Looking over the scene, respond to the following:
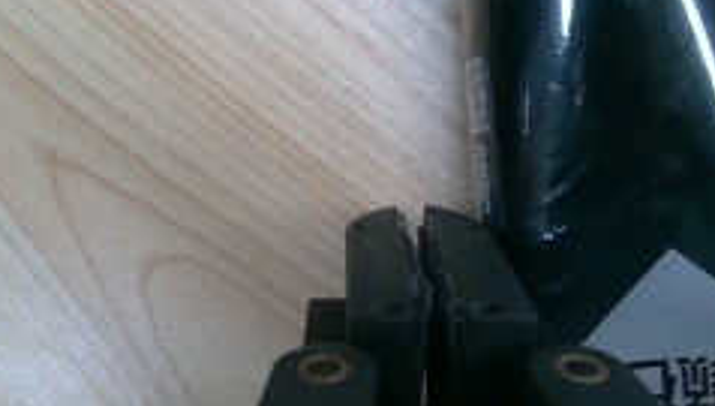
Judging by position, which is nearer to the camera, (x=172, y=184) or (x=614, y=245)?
(x=614, y=245)

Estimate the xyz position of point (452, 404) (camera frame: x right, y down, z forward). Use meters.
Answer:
(0.011, 0.023, 0.073)

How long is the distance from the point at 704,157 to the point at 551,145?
0.019m

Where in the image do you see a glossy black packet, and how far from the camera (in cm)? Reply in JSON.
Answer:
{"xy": [638, 121], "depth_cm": 8.6}

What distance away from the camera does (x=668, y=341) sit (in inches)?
3.44

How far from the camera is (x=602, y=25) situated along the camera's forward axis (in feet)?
0.284

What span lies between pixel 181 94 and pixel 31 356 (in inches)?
2.30

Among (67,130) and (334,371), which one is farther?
(67,130)

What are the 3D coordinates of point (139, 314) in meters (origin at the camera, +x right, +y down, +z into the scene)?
(-0.041, 0.021, 0.123)

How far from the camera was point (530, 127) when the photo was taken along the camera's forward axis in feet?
0.296

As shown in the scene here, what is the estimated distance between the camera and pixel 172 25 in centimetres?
12.6

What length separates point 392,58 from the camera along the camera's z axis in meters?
0.120

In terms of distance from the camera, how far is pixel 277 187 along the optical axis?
0.397ft

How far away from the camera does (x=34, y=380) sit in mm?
125

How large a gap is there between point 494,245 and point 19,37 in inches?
4.12

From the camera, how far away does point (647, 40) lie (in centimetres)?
8.5

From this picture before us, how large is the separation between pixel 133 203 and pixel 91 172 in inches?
0.42

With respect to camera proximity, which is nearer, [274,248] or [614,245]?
[614,245]
